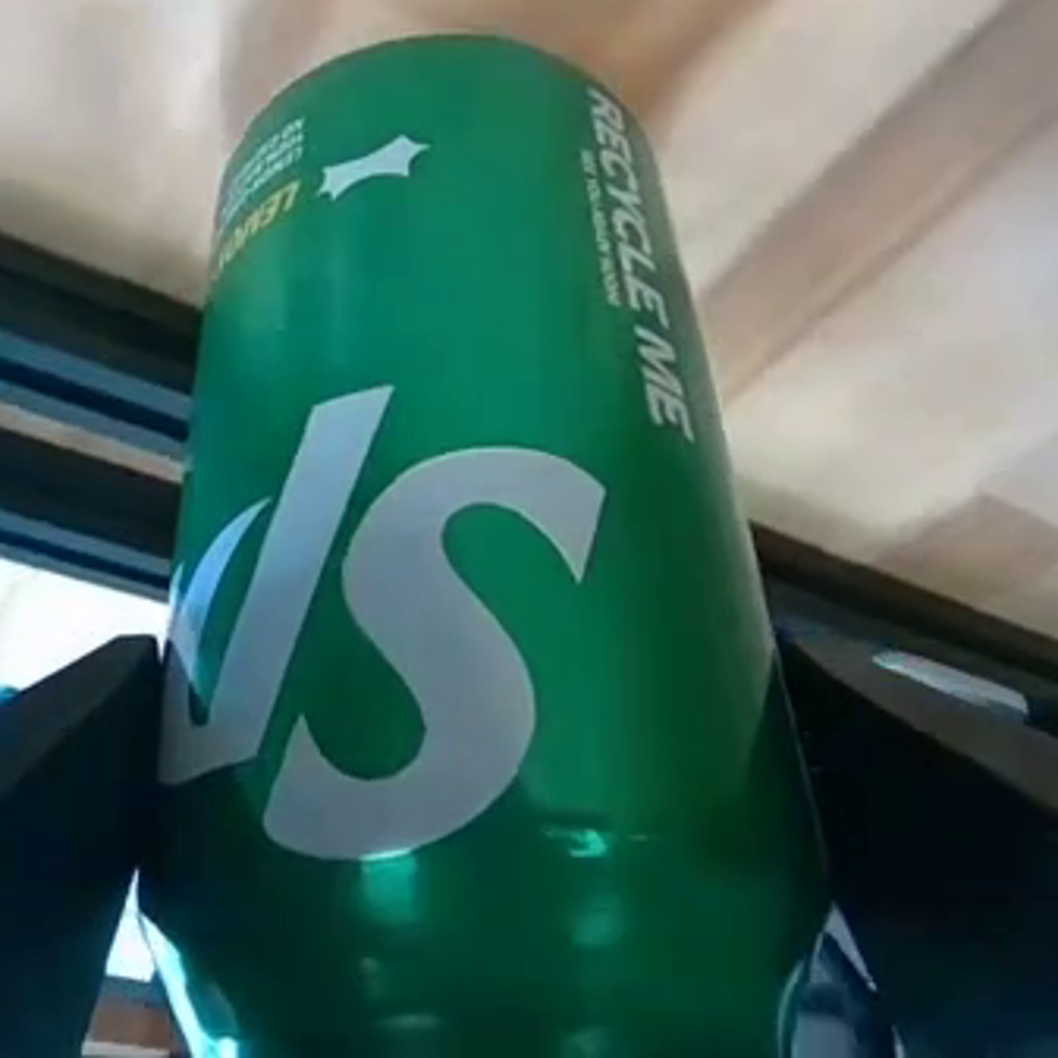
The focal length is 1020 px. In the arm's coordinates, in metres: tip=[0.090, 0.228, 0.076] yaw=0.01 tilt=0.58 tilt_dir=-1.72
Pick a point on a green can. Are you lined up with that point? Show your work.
Green can: at (447, 525)
Spot straight below the gripper: (498, 193)
Gap right in the image ≈ -0.004 m
Gap up in the image ≈ 0.028 m (measured in the arm's xy plane; from this camera angle, the point appears below the landing spot)
Image right, in the arm's axes = (cos(yaw), sin(yaw)) = (cos(0.01), sin(0.01)) = (1.000, 0.010)
Image up, in the arm's axes = (-sin(yaw), cos(yaw)) = (-0.010, 1.000)
Move = gap right × image right + gap up × image up = -0.004 × (1.000, 0.010) + 0.028 × (-0.010, 1.000) = (-0.004, 0.028) m
Target = tip + move = (0.090, 0.228) + (-0.004, 0.028) = (0.086, 0.256) m
Distance to move = √((-0.004)² + 0.028²) = 0.028 m
Lined up (within 0.02 m)? 0.028 ≥ 0.02, so no
